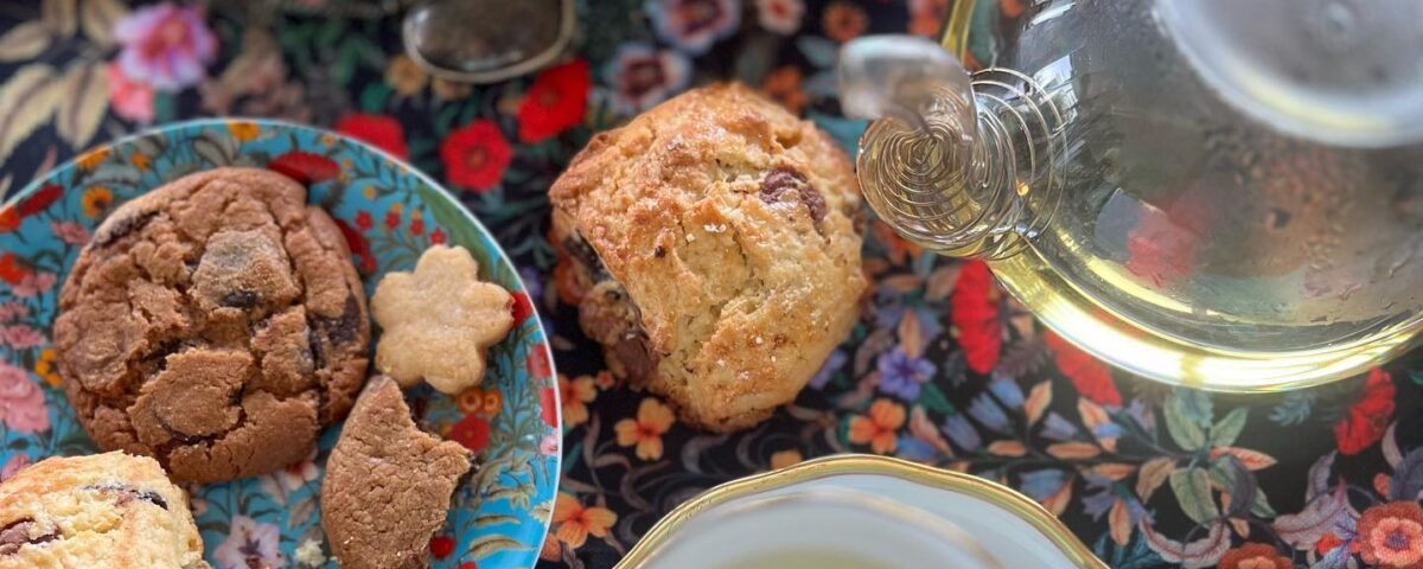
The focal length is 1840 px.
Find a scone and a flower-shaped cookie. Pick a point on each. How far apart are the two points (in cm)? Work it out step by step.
Scone: at (714, 251), depth ≈ 38.1 cm
Flower-shaped cookie: at (439, 320), depth ≈ 39.7 cm
Gap in the image plane ≈ 6.1 cm
Depth gap = 39.7 - 38.1 = 1.6 cm
Total distance = √(gap in the image plane² + depth gap²) = √(6.1² + 1.6²) = 6.3 cm
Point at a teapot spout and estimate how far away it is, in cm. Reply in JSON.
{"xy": [951, 147], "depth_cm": 36.0}
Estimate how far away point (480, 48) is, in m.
0.440
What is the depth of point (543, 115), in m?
0.440
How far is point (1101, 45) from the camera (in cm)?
35.1
